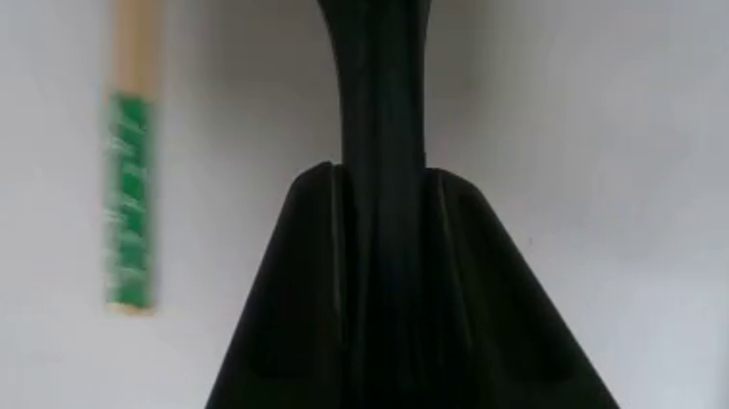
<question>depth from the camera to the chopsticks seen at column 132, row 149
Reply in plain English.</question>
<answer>That's 208mm.</answer>
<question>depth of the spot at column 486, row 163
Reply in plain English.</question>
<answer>That's 204mm.</answer>
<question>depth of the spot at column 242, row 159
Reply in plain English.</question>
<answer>That's 207mm.</answer>
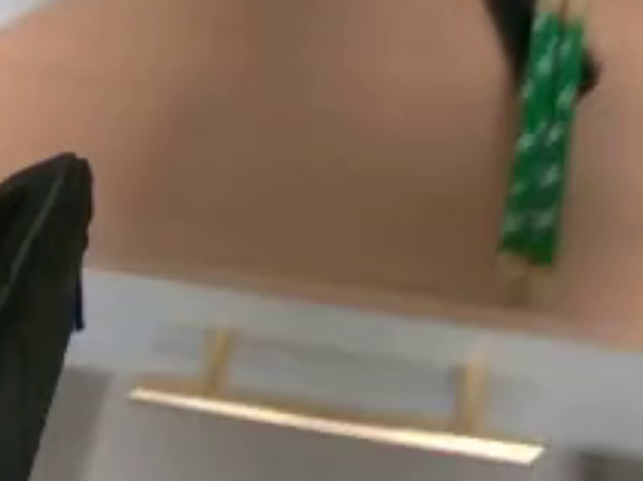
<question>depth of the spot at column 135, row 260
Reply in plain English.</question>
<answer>That's 266mm.</answer>
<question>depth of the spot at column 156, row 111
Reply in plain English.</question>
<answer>That's 282mm.</answer>
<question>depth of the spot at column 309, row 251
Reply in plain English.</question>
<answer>That's 267mm.</answer>
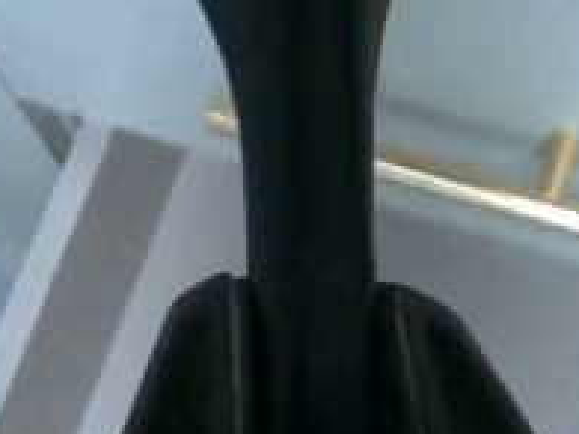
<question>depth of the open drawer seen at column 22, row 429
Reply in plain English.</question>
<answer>That's 503mm.</answer>
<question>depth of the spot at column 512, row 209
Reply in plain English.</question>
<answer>That's 350mm.</answer>
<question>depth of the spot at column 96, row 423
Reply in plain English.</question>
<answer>That's 602mm.</answer>
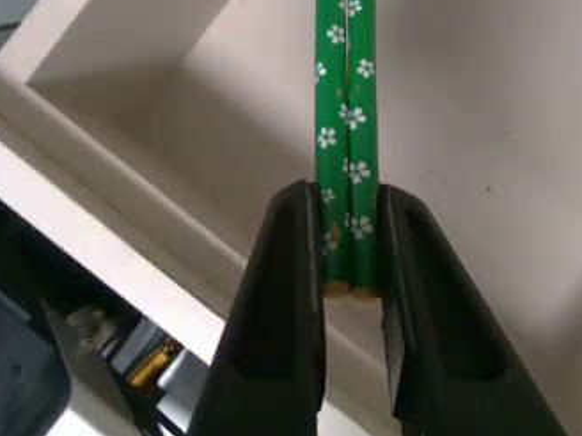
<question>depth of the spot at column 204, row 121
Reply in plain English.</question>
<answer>That's 395mm.</answer>
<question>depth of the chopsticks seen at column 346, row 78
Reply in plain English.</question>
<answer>That's 143mm.</answer>
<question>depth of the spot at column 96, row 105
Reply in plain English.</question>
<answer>That's 333mm.</answer>
